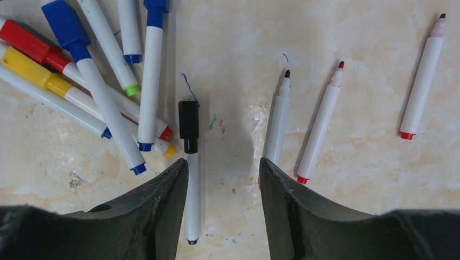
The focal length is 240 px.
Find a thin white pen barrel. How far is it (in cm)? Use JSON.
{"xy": [312, 153], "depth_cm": 16.6}
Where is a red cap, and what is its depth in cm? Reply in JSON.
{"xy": [45, 53], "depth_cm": 12.8}
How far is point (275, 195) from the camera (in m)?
0.10
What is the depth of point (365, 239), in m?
0.04
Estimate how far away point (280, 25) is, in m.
0.15
